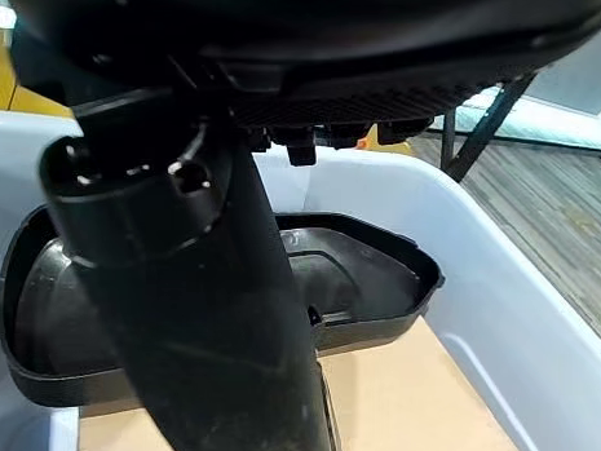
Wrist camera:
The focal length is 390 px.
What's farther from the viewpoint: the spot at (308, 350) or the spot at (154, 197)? spot at (308, 350)
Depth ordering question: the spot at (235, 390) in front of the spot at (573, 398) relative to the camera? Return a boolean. True
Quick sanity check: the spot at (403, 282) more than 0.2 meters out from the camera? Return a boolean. True
